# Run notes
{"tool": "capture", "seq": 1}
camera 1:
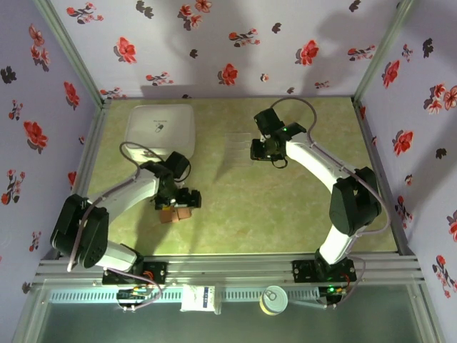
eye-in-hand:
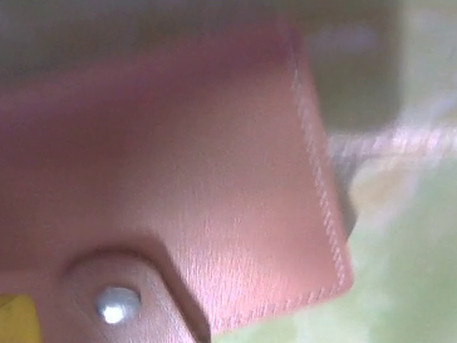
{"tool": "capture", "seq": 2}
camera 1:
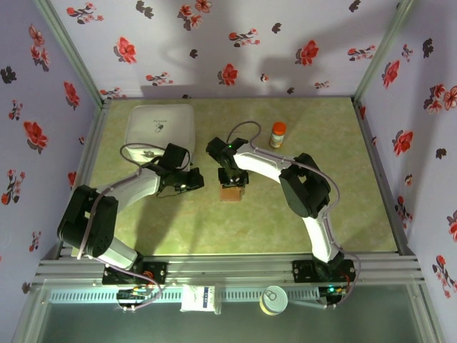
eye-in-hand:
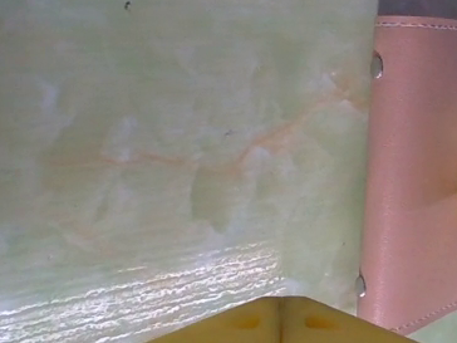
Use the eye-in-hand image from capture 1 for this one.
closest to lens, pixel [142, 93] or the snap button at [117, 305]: pixel [142, 93]
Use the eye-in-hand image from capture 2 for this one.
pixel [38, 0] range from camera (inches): 4
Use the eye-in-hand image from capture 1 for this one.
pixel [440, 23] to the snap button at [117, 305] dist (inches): 4
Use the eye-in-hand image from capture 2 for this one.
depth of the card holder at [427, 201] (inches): 6
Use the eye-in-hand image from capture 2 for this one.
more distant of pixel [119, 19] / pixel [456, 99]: pixel [456, 99]
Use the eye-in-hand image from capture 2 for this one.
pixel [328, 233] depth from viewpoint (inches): 7
